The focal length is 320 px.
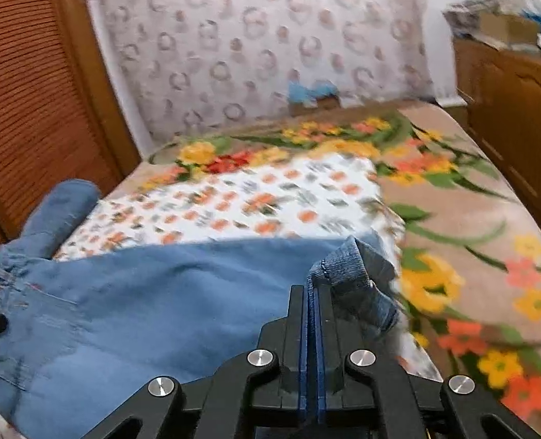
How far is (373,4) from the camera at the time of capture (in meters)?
1.691

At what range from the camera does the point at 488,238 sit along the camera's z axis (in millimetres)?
571

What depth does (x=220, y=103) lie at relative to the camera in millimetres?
2227

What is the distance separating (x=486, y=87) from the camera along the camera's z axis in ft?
4.769

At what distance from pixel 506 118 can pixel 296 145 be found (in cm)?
109.8

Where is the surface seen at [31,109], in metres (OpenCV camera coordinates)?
(-0.959, -0.426, 1.006)

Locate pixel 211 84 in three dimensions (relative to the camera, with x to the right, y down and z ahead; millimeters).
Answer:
(-423, -933, 2155)

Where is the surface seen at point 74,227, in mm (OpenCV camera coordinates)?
(-388, 14, 572)

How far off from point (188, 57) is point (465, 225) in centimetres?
208.2

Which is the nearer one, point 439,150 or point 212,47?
point 439,150

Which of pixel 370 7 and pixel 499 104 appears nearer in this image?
pixel 499 104

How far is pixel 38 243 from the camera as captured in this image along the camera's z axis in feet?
1.633

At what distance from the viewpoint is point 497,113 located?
54.61 inches

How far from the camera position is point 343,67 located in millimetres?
1971

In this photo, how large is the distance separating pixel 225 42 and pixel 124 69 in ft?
2.677

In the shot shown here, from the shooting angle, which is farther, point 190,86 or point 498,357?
point 190,86

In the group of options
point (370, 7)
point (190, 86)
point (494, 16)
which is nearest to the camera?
point (494, 16)

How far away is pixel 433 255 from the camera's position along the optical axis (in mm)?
582

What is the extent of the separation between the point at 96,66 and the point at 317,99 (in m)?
1.569

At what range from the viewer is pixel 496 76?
4.273 ft

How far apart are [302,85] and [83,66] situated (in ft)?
4.548

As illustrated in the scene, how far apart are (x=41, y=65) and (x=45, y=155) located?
15.57 inches

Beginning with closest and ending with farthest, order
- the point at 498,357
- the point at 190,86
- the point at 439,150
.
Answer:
the point at 498,357, the point at 439,150, the point at 190,86
